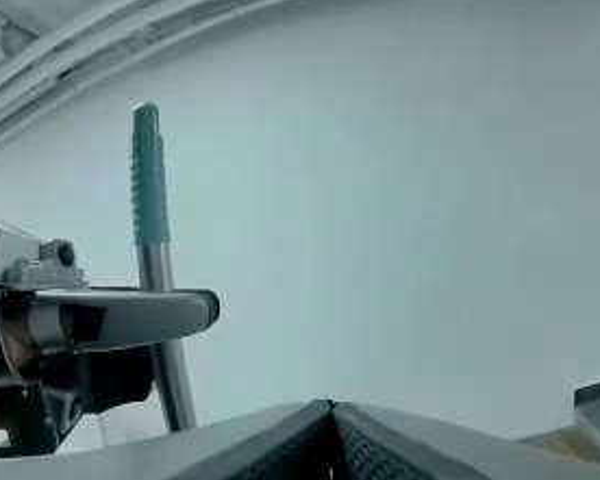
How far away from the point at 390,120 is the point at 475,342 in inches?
41.08

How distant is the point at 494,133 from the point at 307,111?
865 mm

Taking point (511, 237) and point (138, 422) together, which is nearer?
point (511, 237)

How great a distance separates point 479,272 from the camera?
124.5 centimetres

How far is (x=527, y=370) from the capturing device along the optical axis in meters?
1.158

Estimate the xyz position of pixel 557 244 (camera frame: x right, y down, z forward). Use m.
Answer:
(1.099, 0.024, 1.157)

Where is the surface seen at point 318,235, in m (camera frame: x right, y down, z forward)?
(0.080, -0.020, 1.436)

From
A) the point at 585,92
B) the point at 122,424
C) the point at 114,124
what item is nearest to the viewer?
the point at 585,92

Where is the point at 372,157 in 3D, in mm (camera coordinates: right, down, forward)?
(318, -367, 1393)

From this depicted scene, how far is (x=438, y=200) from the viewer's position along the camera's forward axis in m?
1.308

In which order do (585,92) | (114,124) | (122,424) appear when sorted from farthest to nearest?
(114,124) → (122,424) → (585,92)

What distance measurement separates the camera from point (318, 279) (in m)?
1.425

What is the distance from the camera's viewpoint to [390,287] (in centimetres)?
134.2

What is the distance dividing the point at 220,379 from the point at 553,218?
5.570 feet

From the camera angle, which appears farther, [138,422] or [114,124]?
[114,124]

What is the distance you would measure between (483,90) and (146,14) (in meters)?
1.655

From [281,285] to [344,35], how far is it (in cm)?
125.7

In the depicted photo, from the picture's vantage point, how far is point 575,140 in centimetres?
115.1

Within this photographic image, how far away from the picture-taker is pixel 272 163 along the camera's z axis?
1512 millimetres

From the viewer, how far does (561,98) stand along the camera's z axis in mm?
1172

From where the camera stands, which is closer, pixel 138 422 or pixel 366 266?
pixel 366 266

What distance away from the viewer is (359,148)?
1411mm

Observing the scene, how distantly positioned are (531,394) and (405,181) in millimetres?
1101
